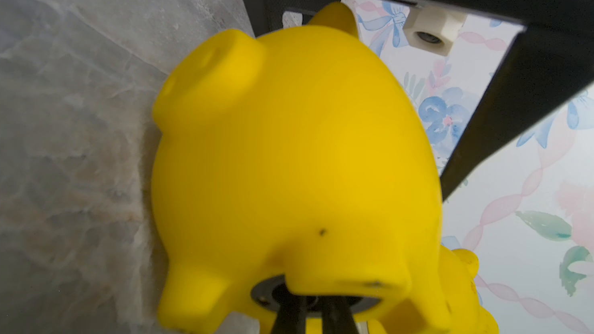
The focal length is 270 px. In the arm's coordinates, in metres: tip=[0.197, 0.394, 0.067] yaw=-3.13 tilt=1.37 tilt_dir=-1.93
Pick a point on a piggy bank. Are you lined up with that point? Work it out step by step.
Piggy bank: pixel (298, 188)
Where the gripper would land if lowered vertically: (319, 287)
Offset right in the image ≈ -0.040 m
Offset up in the image ≈ 0.012 m
Image right, in the arm's axes = (cos(yaw), sin(yaw)) = (cos(-3.13), sin(-3.13)) = (-1.000, -0.012)
Image up, in the arm's axes = (-sin(yaw), cos(yaw)) = (0.012, -1.000)
Move = offset right × image right + offset up × image up = -0.040 × (-1.000, -0.012) + 0.012 × (0.012, -1.000) = (0.040, -0.012) m
Target = tip + move = (0.197, 0.394) + (0.040, -0.012) = (0.237, 0.382) m
Distance to move = √(0.040² + (-0.012)²) = 0.042 m
Lined up (within 0.02 m)? 0.042 ≥ 0.02, so no
